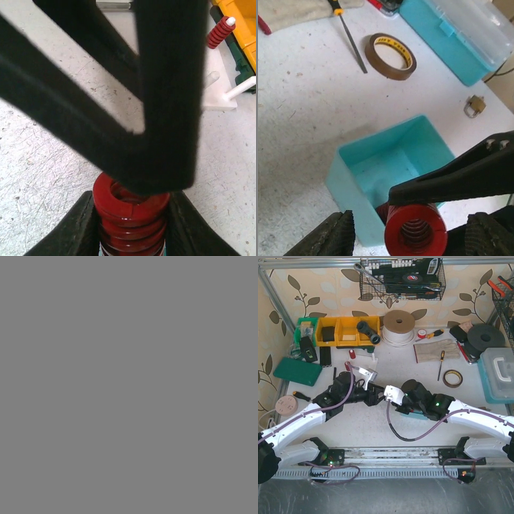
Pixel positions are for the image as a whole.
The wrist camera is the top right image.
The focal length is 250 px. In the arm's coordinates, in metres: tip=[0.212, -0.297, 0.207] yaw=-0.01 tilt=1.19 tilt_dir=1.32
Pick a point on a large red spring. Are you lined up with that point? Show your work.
Large red spring: pixel (416, 233)
Where the gripper would land, going straight down: (396, 236)
Gap right in the image ≈ 0.010 m
Gap up in the image ≈ 0.003 m
Image right, in the arm's axes = (cos(yaw), sin(yaw)) = (cos(-0.01), sin(-0.01)) = (1.000, -0.010)
Image up, in the arm's axes = (-sin(yaw), cos(yaw)) = (0.010, 1.000)
Move = gap right · image right + gap up · image up = 0.010 · (1.000, -0.010) + 0.003 · (0.010, 1.000) = (0.010, 0.003) m
Goal = tip + move = (0.212, -0.297) + (0.010, 0.003) = (0.222, -0.294) m
Length of the move = √(0.010² + 0.003²) = 0.010 m
Lined up (within 0.02 m)? 0.010 < 0.02, so yes
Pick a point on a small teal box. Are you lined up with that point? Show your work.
Small teal box: pixel (388, 167)
Where the gripper would land, going straight down: (396, 236)
Gap right in the image ≈ 0.073 m, ignoring height (the point only appears left of the landing spot because of the viewpoint)
Gap up in the image ≈ 0.153 m
Image right, in the arm's axes = (cos(yaw), sin(yaw)) = (cos(-0.01), sin(-0.01)) = (1.000, -0.010)
Image up, in the arm's axes = (-sin(yaw), cos(yaw)) = (0.010, 1.000)
Move = gap right · image right + gap up · image up = 0.073 · (1.000, -0.010) + 0.153 · (0.010, 1.000) = (0.075, 0.152) m
Goal = tip + move = (0.212, -0.297) + (0.075, 0.152) = (0.287, -0.145) m
Length of the move = √(0.075² + 0.152²) = 0.169 m
Lined up (within 0.02 m)? 0.169 ≥ 0.02, so no
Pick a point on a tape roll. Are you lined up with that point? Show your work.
Tape roll: pixel (388, 55)
Where the gripper would land, going straight down: (396, 236)
Gap right in the image ≈ 0.051 m, ignoring height (the point only appears left of the landing spot because of the viewpoint)
Gap up in the image ≈ 0.384 m
Image right, in the arm's axes = (cos(yaw), sin(yaw)) = (cos(-0.01), sin(-0.01)) = (1.000, -0.010)
Image up, in the arm's axes = (-sin(yaw), cos(yaw)) = (0.010, 1.000)
Move = gap right · image right + gap up · image up = 0.051 · (1.000, -0.010) + 0.384 · (0.010, 1.000) = (0.055, 0.383) m
Goal = tip + move = (0.212, -0.297) + (0.055, 0.383) = (0.267, 0.086) m
Length of the move = √(0.055² + 0.383²) = 0.387 m
Lined up (within 0.02 m)? 0.387 ≥ 0.02, so no
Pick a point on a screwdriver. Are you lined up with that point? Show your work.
Screwdriver: pixel (346, 25)
Where the gripper would land, going straight down: (396, 236)
Gap right in the image ≈ -0.038 m
Gap up in the image ≈ 0.411 m
Image right, in the arm's axes = (cos(yaw), sin(yaw)) = (cos(-0.01), sin(-0.01)) = (1.000, -0.010)
Image up, in the arm's axes = (-sin(yaw), cos(yaw)) = (0.010, 1.000)
Move = gap right · image right + gap up · image up = -0.038 · (1.000, -0.010) + 0.411 · (0.010, 1.000) = (-0.034, 0.411) m
Goal = tip + move = (0.212, -0.297) + (-0.034, 0.411) = (0.178, 0.114) m
Length of the move = √((-0.034)² + 0.411²) = 0.412 m
Lined up (within 0.02 m)? 0.412 ≥ 0.02, so no
